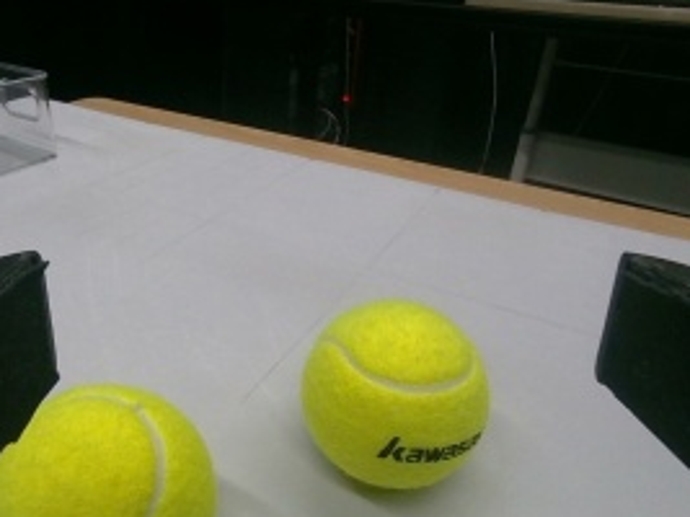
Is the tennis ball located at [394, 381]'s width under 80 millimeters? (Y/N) Y
